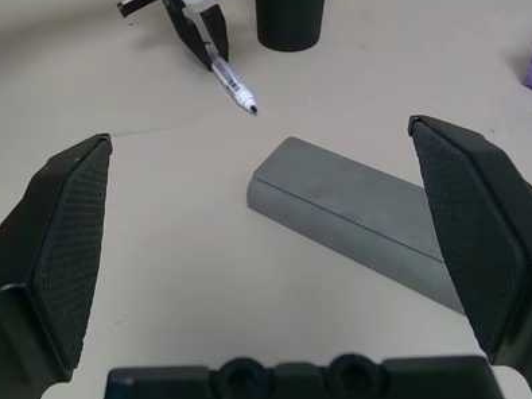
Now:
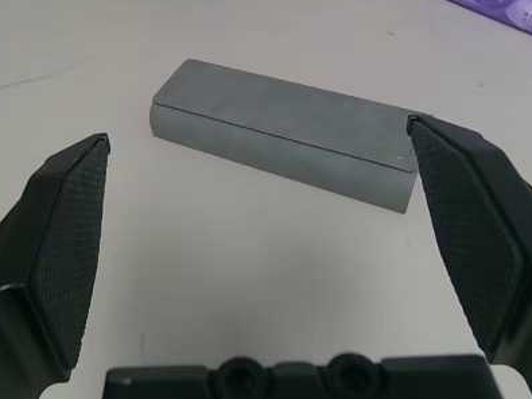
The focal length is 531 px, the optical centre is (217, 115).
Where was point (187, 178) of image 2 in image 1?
[278, 256]
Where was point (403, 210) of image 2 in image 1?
hidden
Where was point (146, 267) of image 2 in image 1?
[232, 342]
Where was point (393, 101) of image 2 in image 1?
hidden
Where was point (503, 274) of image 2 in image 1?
on the gripper
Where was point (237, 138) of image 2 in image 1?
[332, 225]
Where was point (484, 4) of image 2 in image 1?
out of view
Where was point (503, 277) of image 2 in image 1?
on the gripper
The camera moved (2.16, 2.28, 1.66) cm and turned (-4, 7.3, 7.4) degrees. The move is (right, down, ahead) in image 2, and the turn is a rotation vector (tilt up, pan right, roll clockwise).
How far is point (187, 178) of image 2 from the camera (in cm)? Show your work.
Same point in image 1: (278, 256)
Lens distortion: small
With the camera's turn undone = (278, 256) rotated by (4, -7.3, -7.4) degrees = (225, 212)
Parallax in x = 225 - 187 = 38 px
Pixels from centre = 225 - 217 = 8 px
Depth = (focal length * move right - pixels from centre * move ahead) / parallax = (531 * 2.16 - 8 * 1.66) / 38 = (1146.96 - 13.28) / 38 = 1133.68 / 38 = 29.8 cm
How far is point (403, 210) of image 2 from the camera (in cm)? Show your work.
Same point in image 1: hidden, so can't triangulate
Depth by eye ~ 27.3 cm
